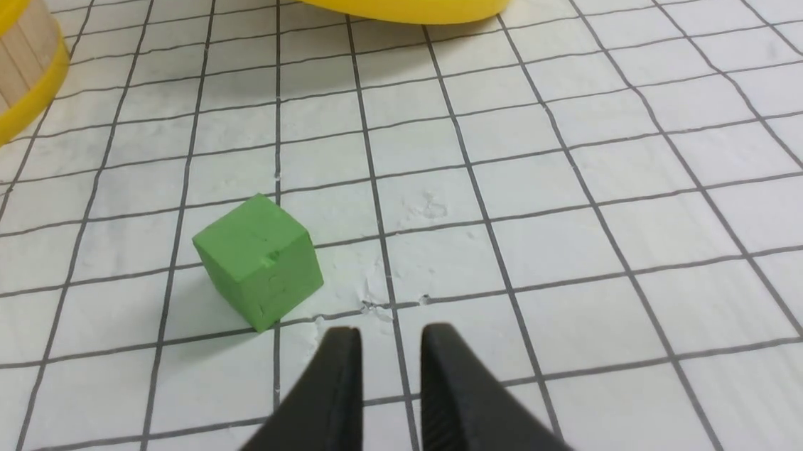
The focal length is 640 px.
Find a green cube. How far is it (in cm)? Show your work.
Pixel: (254, 247)
Edge pixels: (226, 214), (297, 305)
Size in pixels = √((297 - 226)² + (305 - 214)²) = 115 px
True size ≈ 4.8 cm
Distance from the camera = focal length · true size / size in pixels = 640 · 4.8 / 115 = 26.7 cm
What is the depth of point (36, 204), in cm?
34.3
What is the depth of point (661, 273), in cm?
26.3
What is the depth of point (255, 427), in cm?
23.7
